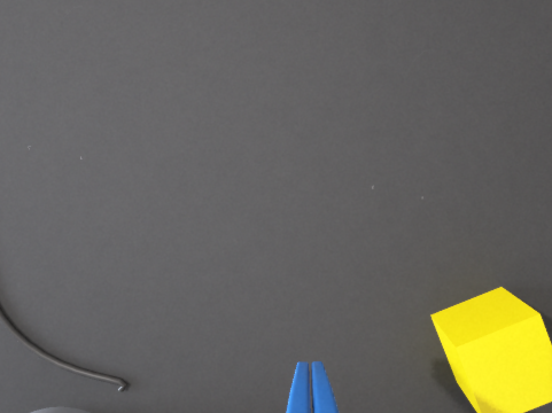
What's the z-distance of the cube at x=500, y=355 from the camera? A rough figure will do. Don't use digits.
=> Twenty-three centimetres.
Please report the distance between the lens and the point at x=85, y=115. A rough figure will do. Don't use digits.
=> Twenty-seven centimetres.
What's the spatial distance between the cube at x=500, y=355 and the point at x=230, y=15? A rough figure will do. Don't use digits.
=> Twenty-three centimetres.
The point at x=102, y=374 is how far from the camera? A rough figure will do. Don't use digits.
=> Twenty-nine centimetres.
What depth would a depth sensor at the camera report for the point at x=230, y=15? A rough figure will do. Don't use digits.
=> Twenty-six centimetres.
Quick check: how far is the point at x=442, y=384 from the point at x=545, y=108? A rough figure will do. Don't use digits.
=> Seventeen centimetres.
Checking: how far is the point at x=45, y=349 from my camera right now? A rough figure will do. Don't use digits.
=> Twenty-nine centimetres.
Is the gap between the camera and the point at x=545, y=108 smaller than 60 centimetres? Answer yes or no.
=> Yes.
